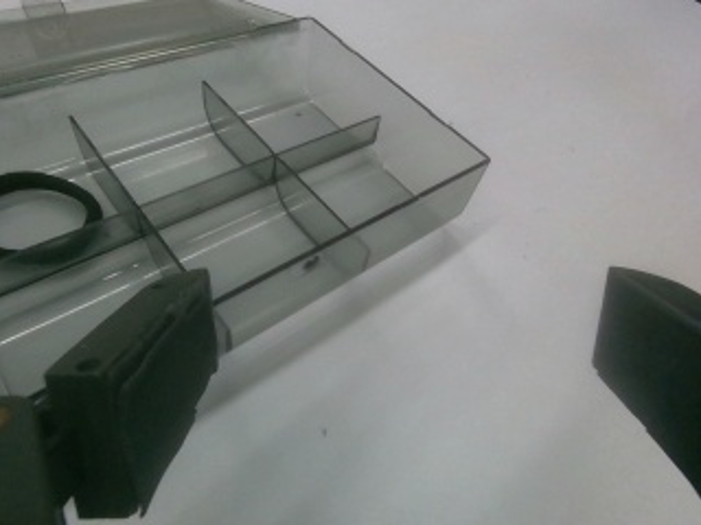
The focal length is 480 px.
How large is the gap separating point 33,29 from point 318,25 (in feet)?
0.530

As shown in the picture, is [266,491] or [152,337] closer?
[152,337]

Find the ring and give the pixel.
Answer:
(27, 211)

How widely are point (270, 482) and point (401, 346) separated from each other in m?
0.068

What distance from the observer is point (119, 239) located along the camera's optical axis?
17.7cm

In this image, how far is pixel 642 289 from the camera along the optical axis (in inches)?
3.20

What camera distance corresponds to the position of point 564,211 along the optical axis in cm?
25.0

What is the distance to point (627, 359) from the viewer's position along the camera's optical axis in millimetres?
85

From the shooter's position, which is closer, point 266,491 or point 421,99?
point 266,491

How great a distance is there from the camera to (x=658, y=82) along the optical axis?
1.181ft

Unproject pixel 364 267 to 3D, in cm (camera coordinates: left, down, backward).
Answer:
(-0.6, 0.2, -18.9)

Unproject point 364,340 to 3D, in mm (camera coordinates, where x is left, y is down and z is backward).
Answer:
(-6, 30, -183)

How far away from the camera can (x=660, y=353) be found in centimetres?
7.7

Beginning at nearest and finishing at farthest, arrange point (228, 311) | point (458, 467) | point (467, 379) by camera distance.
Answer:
point (228, 311), point (458, 467), point (467, 379)

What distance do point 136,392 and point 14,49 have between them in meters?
0.270

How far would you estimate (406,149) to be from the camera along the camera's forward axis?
225mm

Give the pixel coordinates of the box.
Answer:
(334,206)

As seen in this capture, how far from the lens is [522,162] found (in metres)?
0.268

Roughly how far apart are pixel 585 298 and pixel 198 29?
0.874 feet
